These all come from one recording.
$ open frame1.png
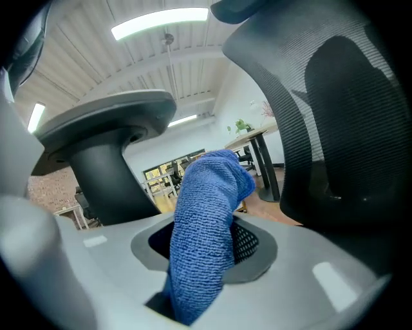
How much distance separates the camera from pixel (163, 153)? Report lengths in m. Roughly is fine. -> Around 4.5 m.
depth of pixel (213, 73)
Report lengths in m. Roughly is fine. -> Close to 2.2 m.
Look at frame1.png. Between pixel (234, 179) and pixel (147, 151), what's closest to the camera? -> Pretty sure it's pixel (234, 179).
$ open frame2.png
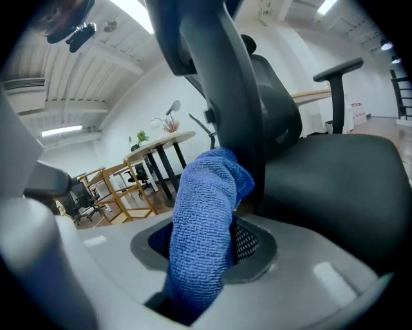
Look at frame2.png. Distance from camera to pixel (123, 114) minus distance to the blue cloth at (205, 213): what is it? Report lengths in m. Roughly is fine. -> The gap is 2.0 m.
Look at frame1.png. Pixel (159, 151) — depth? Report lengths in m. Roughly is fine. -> 4.5 m or so.
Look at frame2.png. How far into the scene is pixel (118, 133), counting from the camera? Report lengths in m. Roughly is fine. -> The depth is 2.2 m.
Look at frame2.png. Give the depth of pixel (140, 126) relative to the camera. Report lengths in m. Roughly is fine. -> Looks like 2.0 m.
